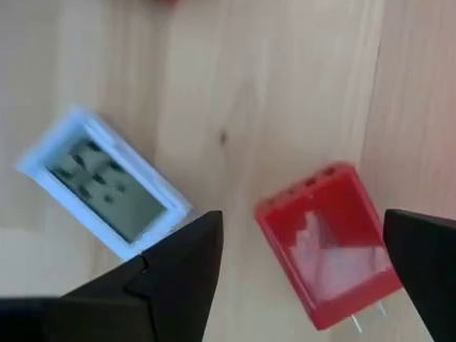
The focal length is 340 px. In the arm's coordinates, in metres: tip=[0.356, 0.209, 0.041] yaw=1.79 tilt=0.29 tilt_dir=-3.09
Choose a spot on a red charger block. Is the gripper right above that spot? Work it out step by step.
Red charger block: pixel (318, 221)
Where the gripper would land: (297, 204)
Gap right in the picture ≈ 0.010 m
Gap up in the picture ≈ -0.007 m
Picture right, in the arm's axes = (cos(yaw), sin(yaw)) = (cos(1.79), sin(1.79)) = (-0.217, 0.976)
Picture up, in the arm's axes = (-sin(yaw), cos(yaw)) = (-0.976, -0.217)
Move = gap right × picture right + gap up × picture up = 0.010 × (-0.217, 0.976) + (-0.007) × (-0.976, -0.217) = (0.005, 0.011) m
Goal = tip + move = (0.356, 0.209) + (0.005, 0.011) = (0.361, 0.220) m
Distance to move = √(0.005² + 0.011²) = 0.012 m
Lined up (within 0.02 m)? 0.012 < 0.02, so yes
